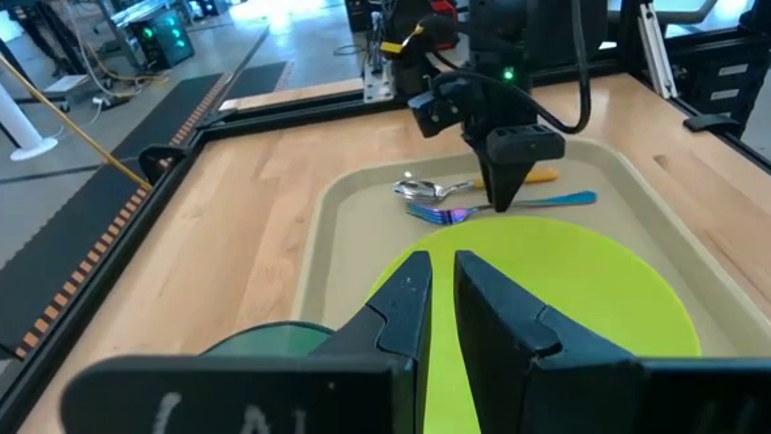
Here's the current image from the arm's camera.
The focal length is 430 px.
[request] Project the fingertip-to-spoon at (420, 191) vector onto the approach axis: how long is it? Reply in plain English.
[reply] Around 38.8cm to go.
[request] How far is the blue-handled fork beyond where the jaws currently end, along the gripper axis? Reply in plain English.
[reply] Something like 34.0cm.
[request] Should you shift left or right to be lined up with the blue-handled fork? Reply in plain English.
[reply] Right, as far as I can tell.
